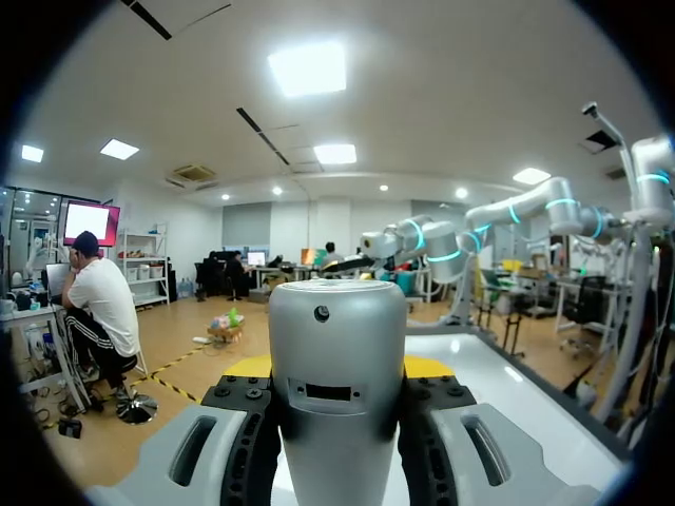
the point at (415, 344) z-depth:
659 millimetres
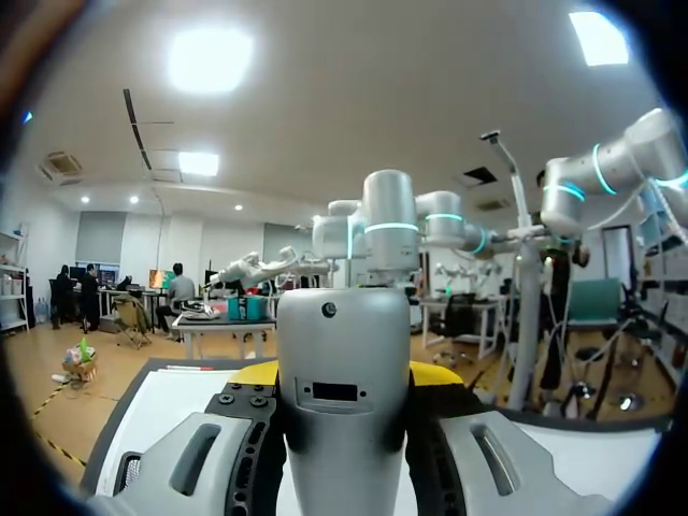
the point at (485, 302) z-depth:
2647 millimetres
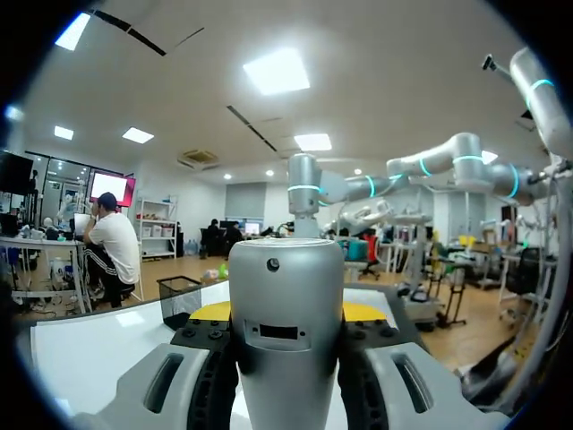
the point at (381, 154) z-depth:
3410 millimetres
